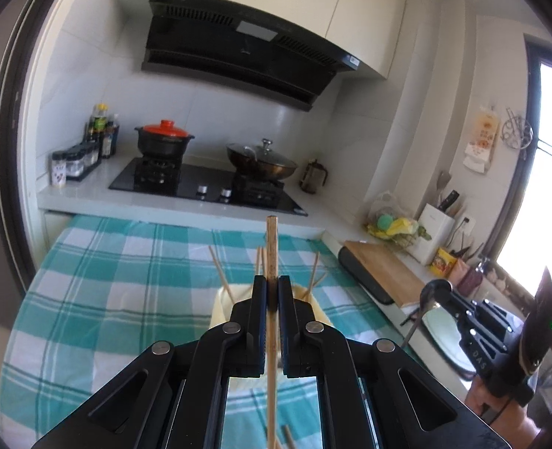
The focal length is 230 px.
Relative to the camera, the wooden chopstick at (272, 249) sits at a depth of 14 cm.
The camera is separated from the cream utensil holder at (222, 306) by 30 cm.
As far as I can tell, the spot at (280, 149) is 126 cm from the camera.
